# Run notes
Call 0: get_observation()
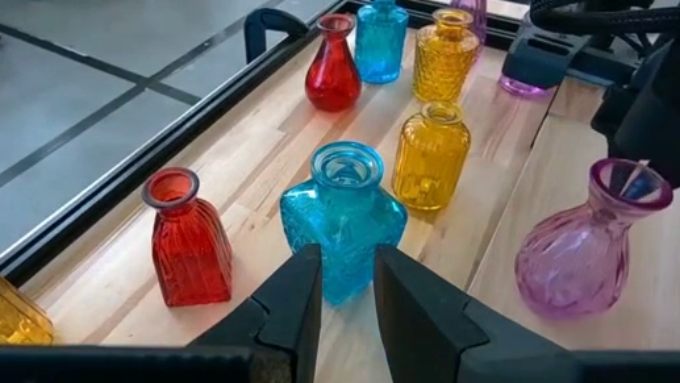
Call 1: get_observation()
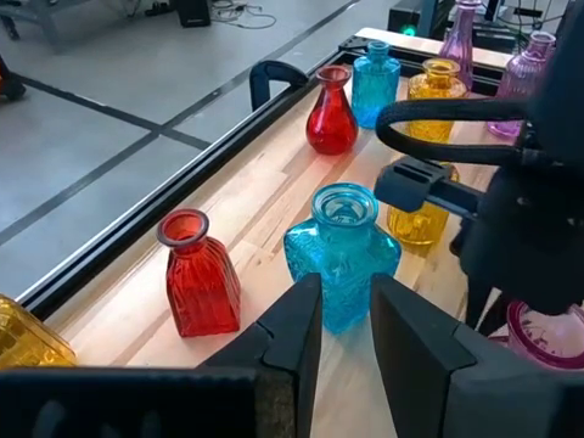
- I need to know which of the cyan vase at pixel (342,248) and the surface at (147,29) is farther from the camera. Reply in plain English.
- The surface at (147,29) is farther.
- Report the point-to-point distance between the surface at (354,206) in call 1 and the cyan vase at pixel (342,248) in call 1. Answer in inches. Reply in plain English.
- Around 1.2 inches.
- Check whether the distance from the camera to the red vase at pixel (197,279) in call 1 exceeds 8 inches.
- yes
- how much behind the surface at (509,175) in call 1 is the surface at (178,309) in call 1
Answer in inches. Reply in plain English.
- That's about 5.9 inches.
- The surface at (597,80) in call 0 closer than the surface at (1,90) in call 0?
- yes
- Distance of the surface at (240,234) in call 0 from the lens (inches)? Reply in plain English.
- I'd estimate 15.1 inches.
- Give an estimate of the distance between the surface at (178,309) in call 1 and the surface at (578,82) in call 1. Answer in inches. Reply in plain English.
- 11.6 inches
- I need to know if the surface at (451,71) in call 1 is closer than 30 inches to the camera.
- yes
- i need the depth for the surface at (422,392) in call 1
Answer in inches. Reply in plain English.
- The camera is 2.6 inches from the surface at (422,392) in call 1.
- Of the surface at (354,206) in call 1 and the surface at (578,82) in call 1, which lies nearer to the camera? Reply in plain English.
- The surface at (578,82) in call 1 sits closer.
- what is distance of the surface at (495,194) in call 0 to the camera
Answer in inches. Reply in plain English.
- The camera is 17.2 inches from the surface at (495,194) in call 0.
